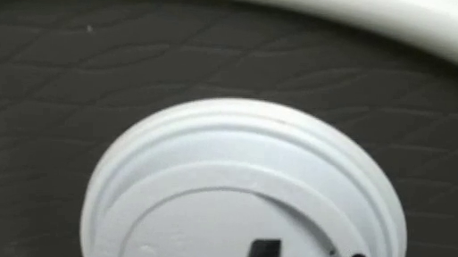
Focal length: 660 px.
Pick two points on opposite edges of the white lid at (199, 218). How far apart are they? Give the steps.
Real span ≈ 8.7 cm
Edges: (83, 206), (406, 241)
Apparent span = √((406 - 83)² + (241 - 206)²) = 325 px
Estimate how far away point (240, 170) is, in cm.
15.8
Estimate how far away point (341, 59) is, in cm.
16.0
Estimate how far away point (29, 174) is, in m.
0.184
